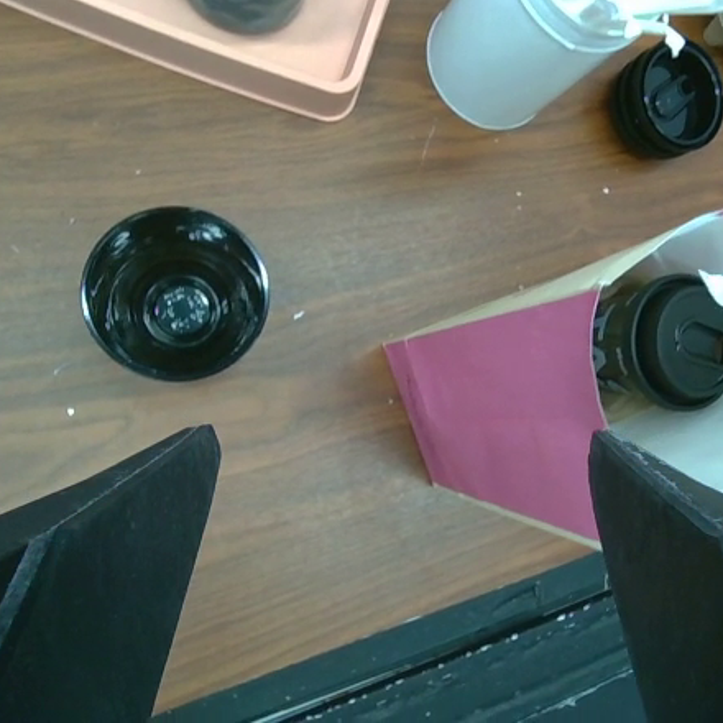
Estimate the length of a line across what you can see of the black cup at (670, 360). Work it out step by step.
Actual size ≈ 8.4 cm
Edge pixels: (670, 276), (670, 408)
Size in pixels = 408 - 276 = 132 px
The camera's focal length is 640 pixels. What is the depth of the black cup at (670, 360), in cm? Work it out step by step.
Depth = focal length × actual size / size in pixels = 640 × 8.4 / 132 = 40.7 cm
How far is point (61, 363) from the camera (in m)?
0.387
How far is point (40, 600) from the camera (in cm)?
8.0
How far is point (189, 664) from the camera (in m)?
0.401
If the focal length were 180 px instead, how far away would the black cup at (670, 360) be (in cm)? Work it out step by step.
Depth = focal length × actual size / size in pixels = 180 × 8.4 / 132 = 11.5 cm
